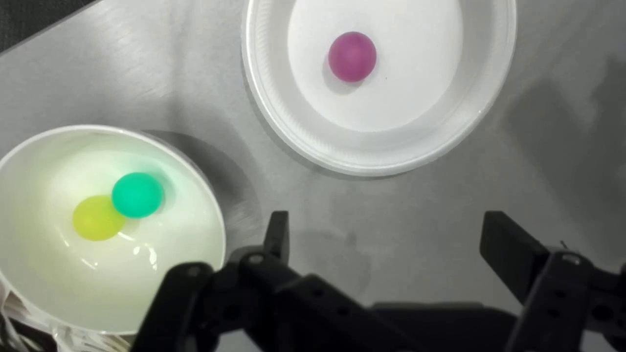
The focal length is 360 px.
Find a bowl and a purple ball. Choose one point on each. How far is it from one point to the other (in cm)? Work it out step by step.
Bowl: at (49, 165), depth ~ 28.4 cm
Purple ball: at (352, 56), depth ~ 27.8 cm
Difference in the image plane ~ 25.3 cm
Depth difference = 28.4 - 27.8 = 0.6 cm
Total distance = sqrt(difference in the image plane**2 + depth difference**2) = sqrt(25.3**2 + 0.6**2) = 25.3 cm
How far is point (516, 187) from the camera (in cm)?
37.0
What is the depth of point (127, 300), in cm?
32.4
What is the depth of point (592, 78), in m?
0.339
